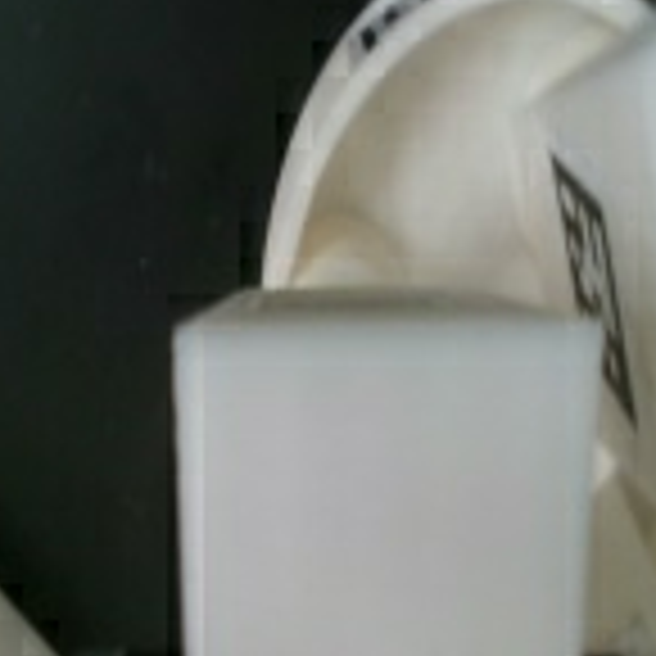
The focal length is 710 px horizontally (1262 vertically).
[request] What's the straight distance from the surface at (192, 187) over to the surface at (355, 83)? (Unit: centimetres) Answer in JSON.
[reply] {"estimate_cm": 4.9}
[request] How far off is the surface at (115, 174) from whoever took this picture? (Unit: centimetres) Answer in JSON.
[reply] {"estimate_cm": 15.8}
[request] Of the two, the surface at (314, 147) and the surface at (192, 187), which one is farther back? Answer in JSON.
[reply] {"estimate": "surface at (192, 187)"}
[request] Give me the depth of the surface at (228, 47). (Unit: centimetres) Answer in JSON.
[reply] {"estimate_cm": 15.4}
